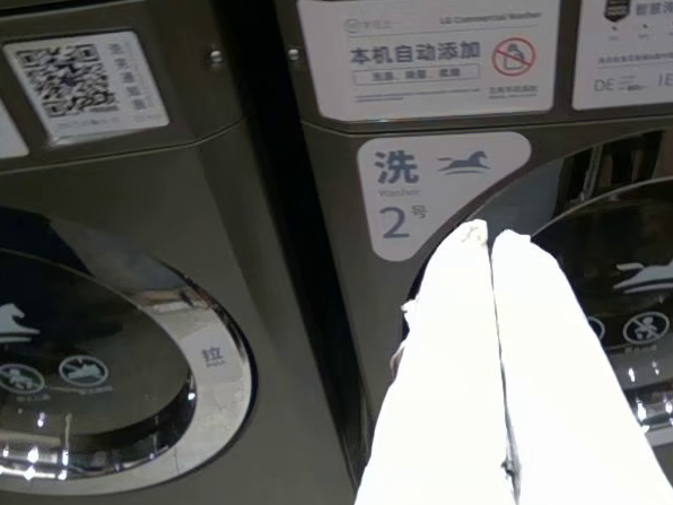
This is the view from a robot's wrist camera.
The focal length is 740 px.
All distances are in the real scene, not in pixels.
The distance separating pixel (293, 493) and pixel (12, 338) is roughly 46.2cm.
Pixel (606, 71) is at a depth of 56.5cm.
Pixel (55, 237) sits 72.9cm from the camera.
Pixel (59, 84) and pixel (55, 237) sit about 17.6cm from each other.
Comparing pixel (59, 84) with pixel (160, 221), the object at greater depth is pixel (160, 221).
Relative to the camera, pixel (293, 493) sits at a depth of 109.7cm.
